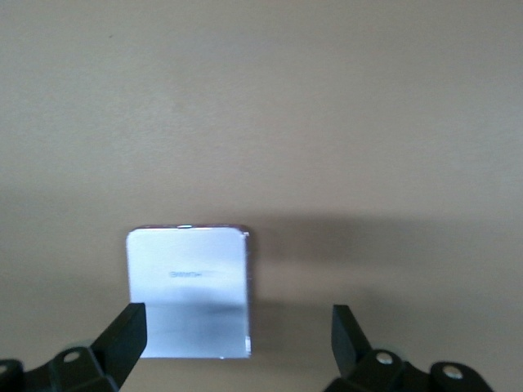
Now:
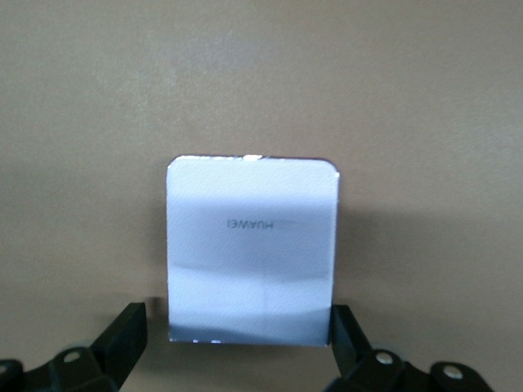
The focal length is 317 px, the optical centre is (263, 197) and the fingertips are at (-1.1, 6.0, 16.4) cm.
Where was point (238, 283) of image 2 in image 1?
[181, 315]
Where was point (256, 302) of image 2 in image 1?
[194, 328]
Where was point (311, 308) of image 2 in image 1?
[233, 331]
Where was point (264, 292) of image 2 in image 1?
[199, 321]
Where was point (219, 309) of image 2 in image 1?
[169, 334]
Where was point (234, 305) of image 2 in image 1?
[180, 331]
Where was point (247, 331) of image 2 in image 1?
[190, 349]
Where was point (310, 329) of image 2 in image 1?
[234, 346]
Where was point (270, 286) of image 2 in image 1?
[203, 316]
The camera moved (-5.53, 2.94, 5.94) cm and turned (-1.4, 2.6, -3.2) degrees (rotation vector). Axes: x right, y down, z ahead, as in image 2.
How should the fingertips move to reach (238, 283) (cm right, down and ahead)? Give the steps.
Match in image 1: (181, 315)
Lens distortion: small
With the camera's turn undone = (181, 315) rotated by (1.4, -2.6, 3.2) degrees = (160, 303)
Shift in x = 160 - 238 = -78 px
Pixels from centre = 160 - 263 = -103 px
Depth = (focal length * move right - pixels from centre * move ahead) / shift = (317 * (-5.53) - (-103) * 5.94) / (-78) = (-1753.01 - (-611.82)) / (-78) = -1141.19 / (-78) = 14.6 cm
Right of the camera = (x - centre x) * depth / focal length = (238 - 263) * 14.6 / 317 = -1.2 cm
Down from the camera = (y - centre y) * depth / focal length = (283 - 197) * 14.6 / 317 = 4.0 cm
From the fingertips = (right, down, depth) - fingertips = (-1.2, 4.0, 14.6) - (-1.1, 6.0, 16.4) = (-0.1, -2.0, -1.8) cm
Between the fingers? no
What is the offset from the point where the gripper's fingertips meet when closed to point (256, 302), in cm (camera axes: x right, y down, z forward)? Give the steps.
Match in image 1: (194, 328)
Lens distortion: small
With the camera's turn undone = (194, 328) rotated by (1.4, -2.6, 3.2) degrees = (172, 316)
Shift in x = 172 - 256 = -84 px
Pixels from centre = 172 - 263 = -91 px
Depth = (focal length * move right - pixels from centre * move ahead) / shift = (317 * (-5.53) - (-91) * 5.94) / (-84) = (-1753.01 - (-540.54)) / (-84) = -1212.47 / (-84) = 14.4 cm
Right of the camera = (x - centre x) * depth / focal length = (256 - 263) * 14.4 / 317 = -0.3 cm
Down from the camera = (y - centre y) * depth / focal length = (302 - 197) * 14.4 / 317 = 4.8 cm
From the fingertips = (right, down, depth) - fingertips = (-0.3, 4.8, 14.4) - (-1.1, 6.0, 16.4) = (0.8, -1.2, -2.0) cm
Between the fingers? maybe
